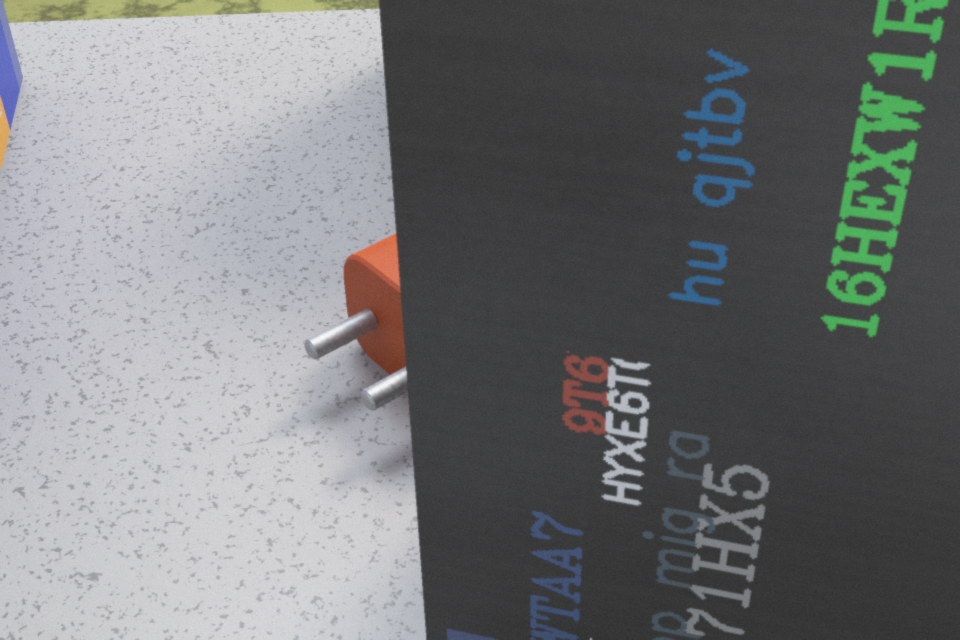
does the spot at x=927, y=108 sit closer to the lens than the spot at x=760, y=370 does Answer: yes
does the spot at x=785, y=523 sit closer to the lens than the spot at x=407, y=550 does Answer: yes
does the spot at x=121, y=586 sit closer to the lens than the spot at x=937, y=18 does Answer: no
